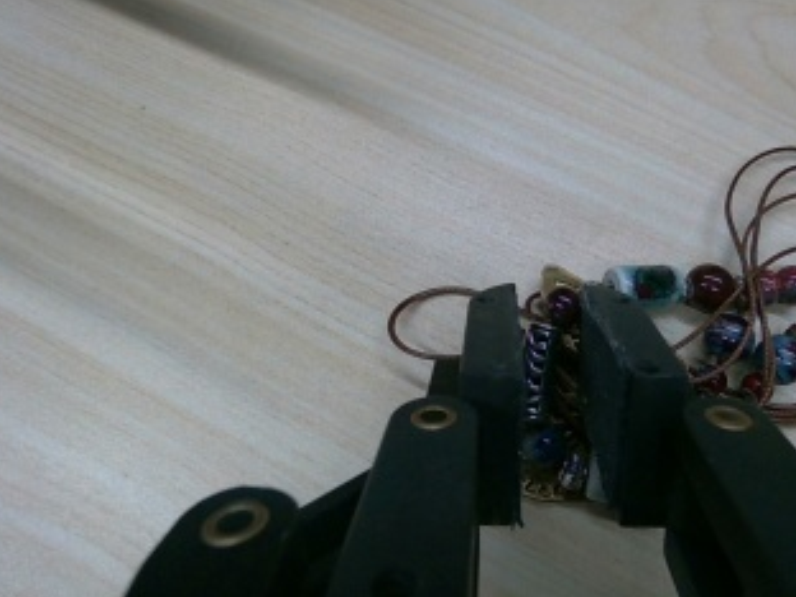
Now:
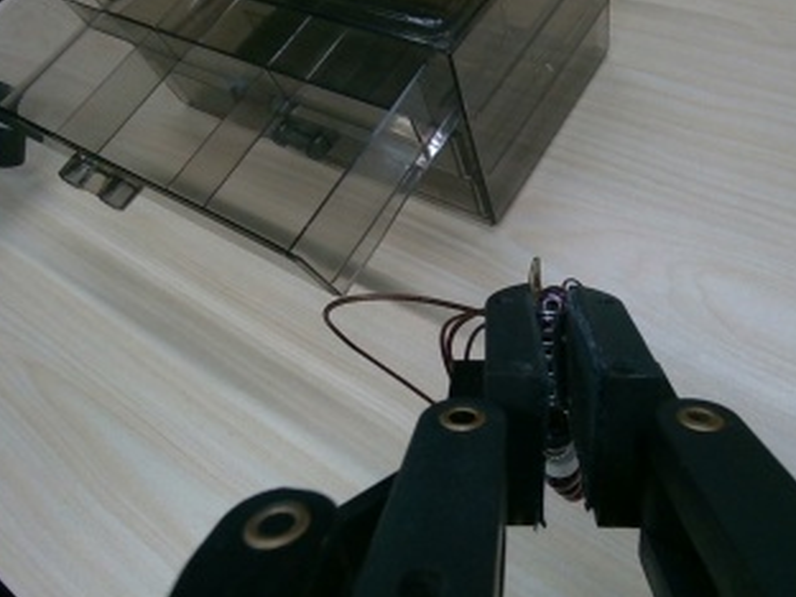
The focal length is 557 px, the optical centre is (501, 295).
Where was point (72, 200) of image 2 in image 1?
out of view
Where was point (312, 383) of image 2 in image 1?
[51, 198]
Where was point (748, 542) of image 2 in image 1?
on the gripper
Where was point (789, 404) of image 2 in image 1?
out of view
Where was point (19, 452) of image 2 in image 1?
out of view
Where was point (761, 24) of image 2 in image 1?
out of view
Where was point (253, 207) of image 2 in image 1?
out of view
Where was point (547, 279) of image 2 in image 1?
[498, 21]
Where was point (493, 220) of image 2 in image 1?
out of view
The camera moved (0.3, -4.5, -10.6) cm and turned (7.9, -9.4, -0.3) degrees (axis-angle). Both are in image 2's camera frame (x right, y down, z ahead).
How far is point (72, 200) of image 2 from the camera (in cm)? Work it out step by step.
Match in image 1: out of view, so can't triangulate
Estimated depth ≈ 33.2 cm
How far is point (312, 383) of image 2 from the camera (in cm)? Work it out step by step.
Match in image 1: (51, 198)
Lens distortion: small
Corrected for the turn = (51, 198) rotated by (-7.9, 9.4, 0.3) degrees = (190, 280)
Shift in x = 190 - 312 = -122 px
Pixels from centre = 190 - 501 = -311 px
Depth = (focal length × move right - pixels from centre × move ahead) / shift = (557 × 0.3 - (-311) × (-10.6)) / (-122) = (167.1 - 3296.6) / (-122) = -3129.5 / (-122) = 25.7 cm
